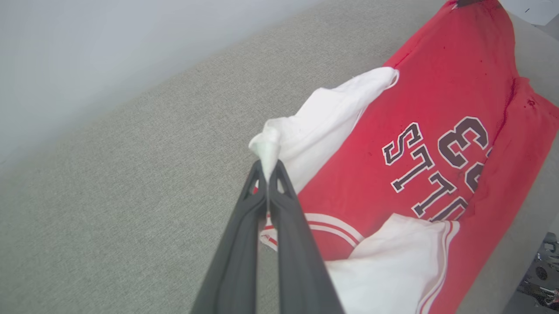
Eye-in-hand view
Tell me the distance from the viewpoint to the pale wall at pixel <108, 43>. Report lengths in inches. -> 14.9 in
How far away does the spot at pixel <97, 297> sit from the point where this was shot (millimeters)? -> 199 mm
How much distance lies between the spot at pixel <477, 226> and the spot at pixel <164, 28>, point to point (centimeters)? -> 58.4 cm
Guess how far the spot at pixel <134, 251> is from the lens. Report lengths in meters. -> 0.218 m
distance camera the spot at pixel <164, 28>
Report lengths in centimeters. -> 42.3 cm
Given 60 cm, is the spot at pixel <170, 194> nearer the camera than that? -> Yes
